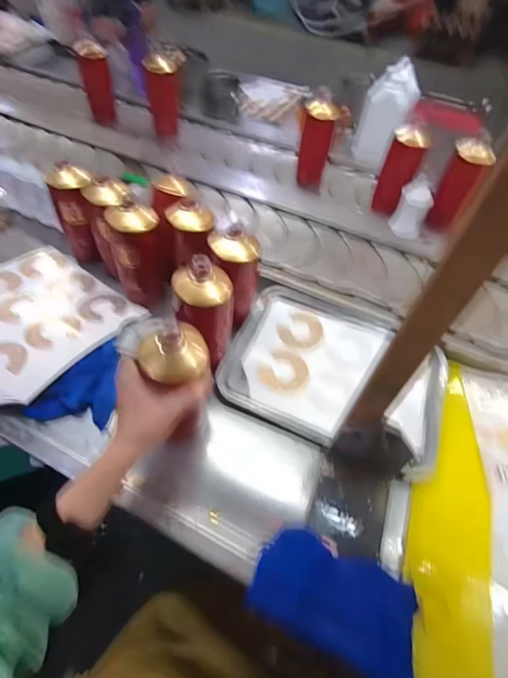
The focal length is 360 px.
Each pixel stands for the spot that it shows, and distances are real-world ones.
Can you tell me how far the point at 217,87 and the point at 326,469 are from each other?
1.196 metres

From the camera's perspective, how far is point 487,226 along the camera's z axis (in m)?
0.241

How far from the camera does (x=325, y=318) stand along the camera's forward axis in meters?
0.680

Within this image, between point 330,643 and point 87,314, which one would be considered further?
point 87,314

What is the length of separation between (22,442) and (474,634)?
0.611 m

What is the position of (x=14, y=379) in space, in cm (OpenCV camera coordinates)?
(-35.1, 5.9, 52.7)

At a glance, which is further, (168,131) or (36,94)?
(36,94)

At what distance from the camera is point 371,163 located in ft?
3.426

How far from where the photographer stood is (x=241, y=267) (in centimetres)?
56.1

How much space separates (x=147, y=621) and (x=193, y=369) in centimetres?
32.6

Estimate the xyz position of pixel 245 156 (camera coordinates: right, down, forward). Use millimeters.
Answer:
(-23, -513, 1011)

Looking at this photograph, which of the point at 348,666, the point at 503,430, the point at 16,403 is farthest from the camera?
the point at 503,430

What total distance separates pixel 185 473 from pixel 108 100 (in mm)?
1127

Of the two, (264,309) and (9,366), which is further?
(264,309)

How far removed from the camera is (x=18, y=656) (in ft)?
1.041

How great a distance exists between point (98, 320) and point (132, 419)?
30.8 centimetres

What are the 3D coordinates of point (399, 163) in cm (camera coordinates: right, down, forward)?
(32.6, -39.3, 80.4)

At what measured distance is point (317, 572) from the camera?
1.293 feet

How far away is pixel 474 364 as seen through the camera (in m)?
0.628

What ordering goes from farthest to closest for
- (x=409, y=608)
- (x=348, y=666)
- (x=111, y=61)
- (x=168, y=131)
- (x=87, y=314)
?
(x=111, y=61) > (x=168, y=131) > (x=87, y=314) > (x=409, y=608) > (x=348, y=666)

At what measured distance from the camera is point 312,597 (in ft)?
1.220

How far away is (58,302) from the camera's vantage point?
0.664 metres

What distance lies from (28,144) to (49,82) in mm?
343
